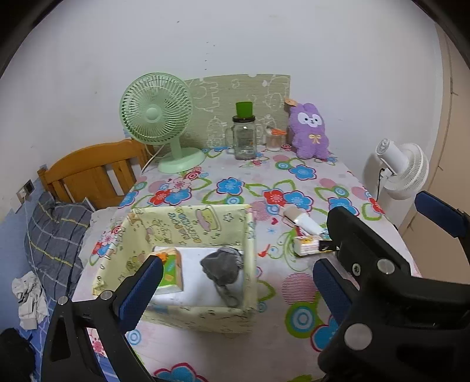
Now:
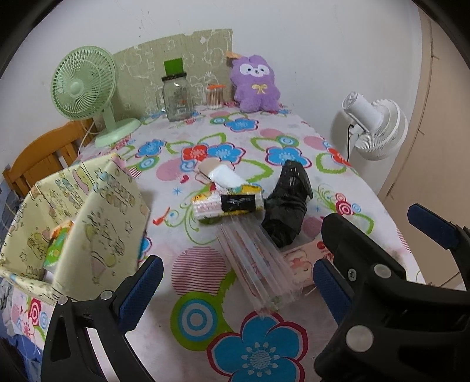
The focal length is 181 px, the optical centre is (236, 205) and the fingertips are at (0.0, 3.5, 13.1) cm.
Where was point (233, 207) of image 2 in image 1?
[325, 248]
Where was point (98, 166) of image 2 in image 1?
[229, 211]
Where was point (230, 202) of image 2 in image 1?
[323, 245]
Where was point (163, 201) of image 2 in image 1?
[261, 238]
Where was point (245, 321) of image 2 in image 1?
[330, 317]
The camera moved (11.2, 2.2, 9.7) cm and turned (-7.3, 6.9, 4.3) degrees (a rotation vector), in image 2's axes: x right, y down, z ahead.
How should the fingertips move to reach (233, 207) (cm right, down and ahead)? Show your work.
Match in image 1: (325, 248)
Lens distortion: too large to triangulate
Estimated depth ≈ 17.7 cm
Right of the camera = (x - centre x) × depth / focal length = (233 - 236) × 17.7 / 181 = -0.3 cm
Down from the camera = (y - centre y) × depth / focal length = (207 - 205) × 17.7 / 181 = 0.2 cm
From the fingertips = (right, down, depth) - fingertips = (-0.3, 0.2, 17.7) - (0.0, 3.5, 13.1) = (-0.3, -3.3, 4.6) cm
Between the fingers? no
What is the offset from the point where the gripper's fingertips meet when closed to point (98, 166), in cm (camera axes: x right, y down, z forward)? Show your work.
Match in image 1: (229, 211)
Lens distortion: too large to triangulate
Estimated depth ≈ 15.4 cm
Right of the camera ≈ -15.3 cm
Down from the camera ≈ -4.3 cm
From the fingertips = (right, down, depth) - fingertips = (-15.3, -4.3, 15.4) - (0.0, 3.5, 13.1) = (-15.3, -7.8, 2.3) cm
Between the fingers? no
